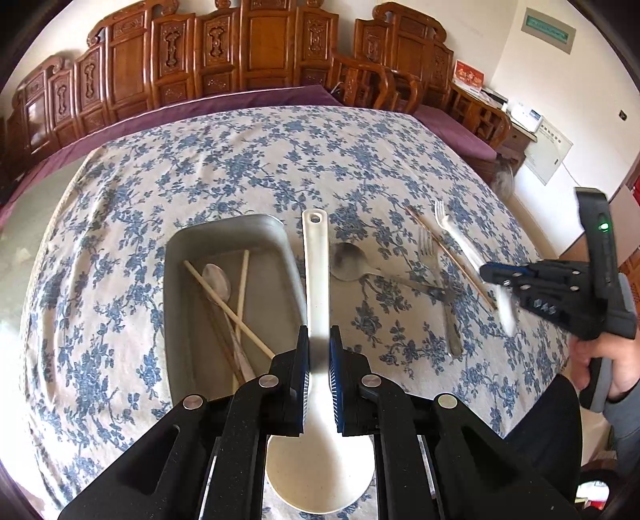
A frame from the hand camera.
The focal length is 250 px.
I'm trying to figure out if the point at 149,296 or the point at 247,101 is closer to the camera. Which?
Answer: The point at 149,296.
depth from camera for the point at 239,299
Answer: 24.1 cm.
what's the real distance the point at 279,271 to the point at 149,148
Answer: 43.9 cm.
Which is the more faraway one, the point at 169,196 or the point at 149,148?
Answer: The point at 149,148.
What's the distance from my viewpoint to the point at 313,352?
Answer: 11.2 cm.
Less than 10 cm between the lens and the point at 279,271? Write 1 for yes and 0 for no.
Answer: 0
